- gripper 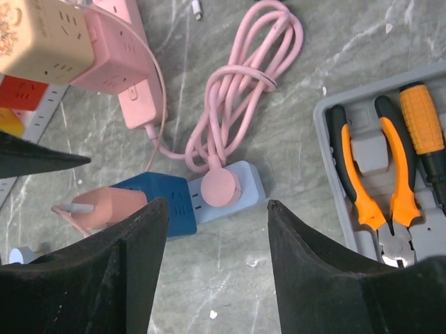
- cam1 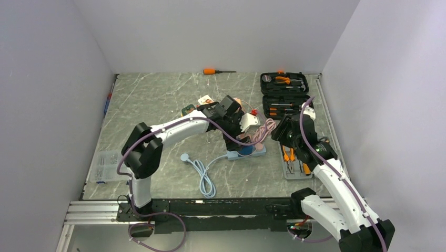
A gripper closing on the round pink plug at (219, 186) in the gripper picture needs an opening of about 4 centimeters.
